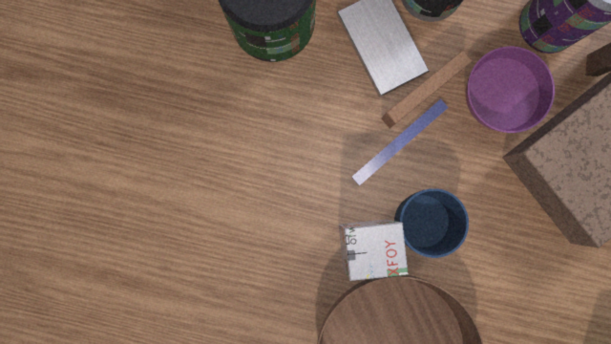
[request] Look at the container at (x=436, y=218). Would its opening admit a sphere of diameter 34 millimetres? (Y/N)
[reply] Y
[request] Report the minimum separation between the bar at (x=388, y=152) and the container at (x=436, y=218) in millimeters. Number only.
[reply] 35
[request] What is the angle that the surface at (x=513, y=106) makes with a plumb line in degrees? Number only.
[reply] 90
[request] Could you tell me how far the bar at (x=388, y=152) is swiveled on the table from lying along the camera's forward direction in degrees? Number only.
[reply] 53
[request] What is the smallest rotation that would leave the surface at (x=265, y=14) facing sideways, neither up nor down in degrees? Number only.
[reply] 90
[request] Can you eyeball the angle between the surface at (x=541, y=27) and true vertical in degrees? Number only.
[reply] 0
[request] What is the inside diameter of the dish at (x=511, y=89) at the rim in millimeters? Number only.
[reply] 70
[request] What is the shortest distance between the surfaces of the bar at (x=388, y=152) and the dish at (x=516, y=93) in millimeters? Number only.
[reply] 17
